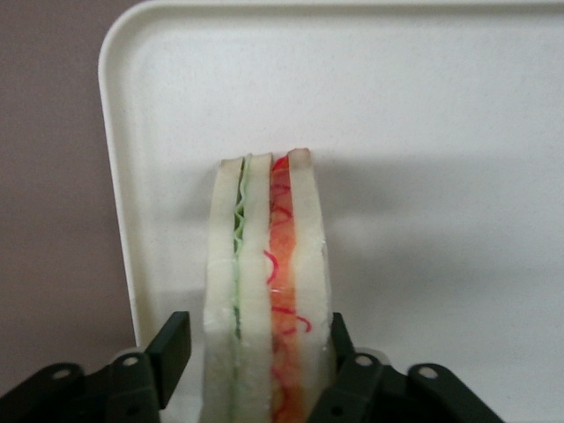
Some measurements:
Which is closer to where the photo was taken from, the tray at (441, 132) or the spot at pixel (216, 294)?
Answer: spot at pixel (216, 294)
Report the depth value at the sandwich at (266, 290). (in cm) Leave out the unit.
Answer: 12
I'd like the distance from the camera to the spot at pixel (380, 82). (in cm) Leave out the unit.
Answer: 17
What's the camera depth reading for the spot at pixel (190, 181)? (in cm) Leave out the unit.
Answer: 18
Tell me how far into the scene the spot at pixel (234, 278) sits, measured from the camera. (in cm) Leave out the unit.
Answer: 13
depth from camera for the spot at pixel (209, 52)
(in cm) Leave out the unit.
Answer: 17
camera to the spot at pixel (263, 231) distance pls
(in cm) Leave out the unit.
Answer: 14
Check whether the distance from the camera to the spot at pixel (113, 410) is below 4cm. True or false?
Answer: False
